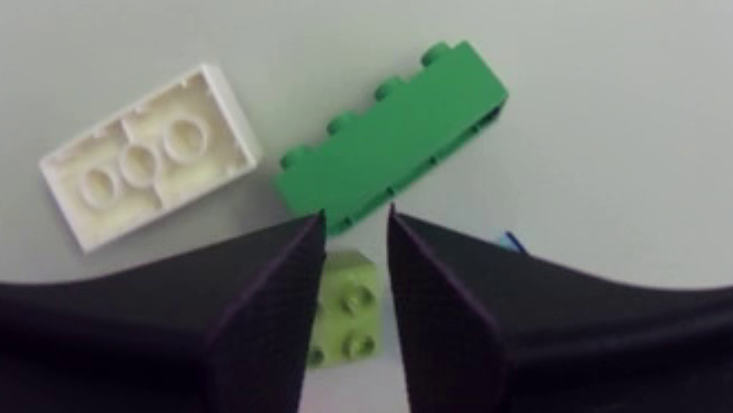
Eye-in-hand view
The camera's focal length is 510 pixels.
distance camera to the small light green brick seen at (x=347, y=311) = 15.6 centimetres.
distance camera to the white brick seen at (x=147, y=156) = 13.7 centimetres.
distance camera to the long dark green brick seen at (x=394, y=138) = 13.0 centimetres.
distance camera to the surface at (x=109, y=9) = 14.2 centimetres.
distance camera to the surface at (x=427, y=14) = 14.9 centimetres.
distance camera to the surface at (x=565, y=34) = 15.4 centimetres.
